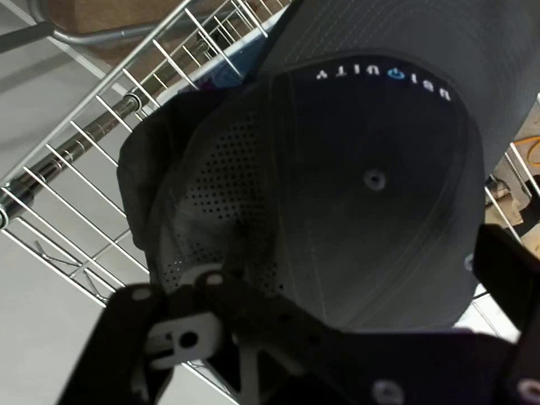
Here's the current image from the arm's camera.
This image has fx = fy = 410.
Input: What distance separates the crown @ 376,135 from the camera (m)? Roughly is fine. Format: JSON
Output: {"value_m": 0.19}
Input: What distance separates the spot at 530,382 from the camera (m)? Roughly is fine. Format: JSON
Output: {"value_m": 0.07}
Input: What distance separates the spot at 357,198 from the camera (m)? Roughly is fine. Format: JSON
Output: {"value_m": 0.19}
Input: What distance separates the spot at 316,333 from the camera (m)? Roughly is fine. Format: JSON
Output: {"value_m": 0.09}
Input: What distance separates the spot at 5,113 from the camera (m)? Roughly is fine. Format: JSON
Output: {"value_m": 0.89}
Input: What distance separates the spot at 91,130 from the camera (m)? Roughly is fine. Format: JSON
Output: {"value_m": 0.49}
